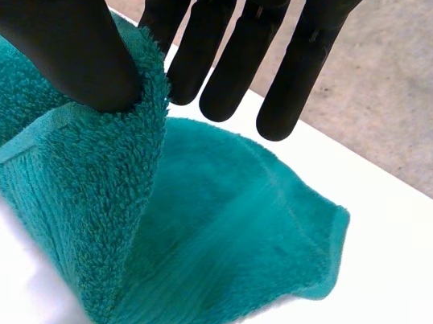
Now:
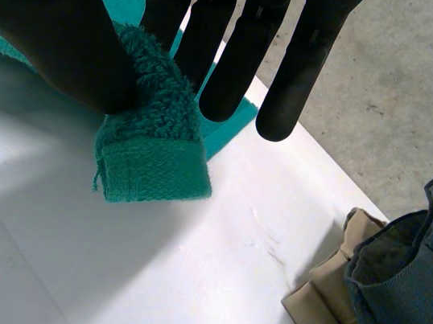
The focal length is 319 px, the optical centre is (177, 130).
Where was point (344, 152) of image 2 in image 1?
[428, 182]
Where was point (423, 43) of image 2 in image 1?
out of view
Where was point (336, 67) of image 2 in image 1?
[392, 105]
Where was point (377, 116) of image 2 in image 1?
out of view
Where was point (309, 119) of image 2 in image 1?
[381, 157]
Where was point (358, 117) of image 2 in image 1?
[432, 146]
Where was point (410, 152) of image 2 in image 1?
out of view
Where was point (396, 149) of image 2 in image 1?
out of view
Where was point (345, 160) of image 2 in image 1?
out of view
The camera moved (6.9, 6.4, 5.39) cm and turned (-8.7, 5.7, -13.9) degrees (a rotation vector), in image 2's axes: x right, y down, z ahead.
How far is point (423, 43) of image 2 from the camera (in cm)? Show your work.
Match in image 1: out of view, so can't triangulate
Depth by eye ≈ 48.0 cm
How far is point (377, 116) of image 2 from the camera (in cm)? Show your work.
Match in image 1: out of view, so can't triangulate
Depth by eye ≈ 53.1 cm
